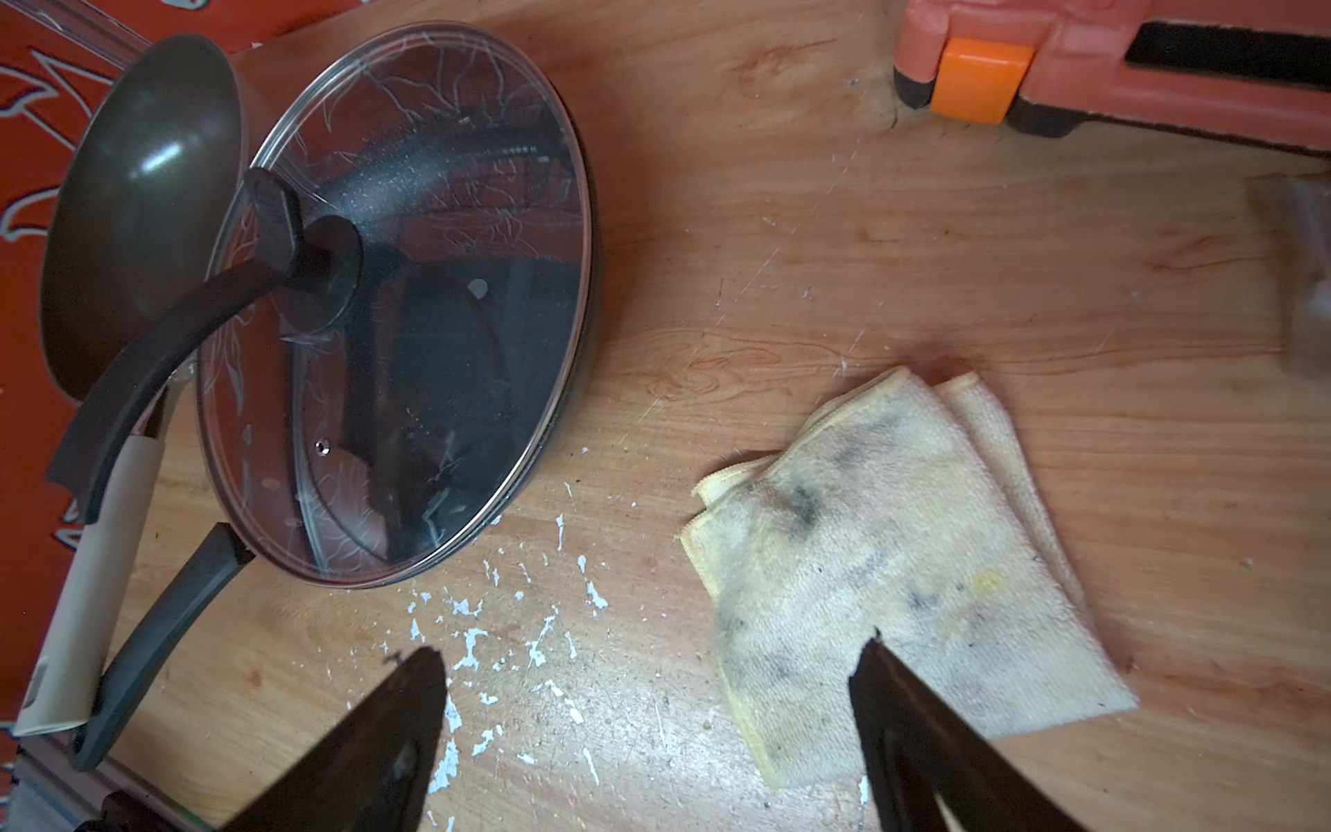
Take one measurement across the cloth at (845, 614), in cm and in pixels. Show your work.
Real size ≈ 16.8 cm
Edge pixels: (718, 672), (1052, 521)
Apparent size = √((1052 - 718)² + (672 - 521)²) = 367 px
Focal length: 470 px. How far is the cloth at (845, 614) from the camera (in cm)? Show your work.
Depth = focal length · real size / apparent size = 470 · 16.8 / 367 = 21.5 cm
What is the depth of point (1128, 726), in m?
0.20
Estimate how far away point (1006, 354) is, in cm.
22.8
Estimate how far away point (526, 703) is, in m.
0.30
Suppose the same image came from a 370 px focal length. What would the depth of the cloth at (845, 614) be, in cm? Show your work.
Depth = focal length · real size / apparent size = 370 · 16.8 / 367 = 16.9 cm
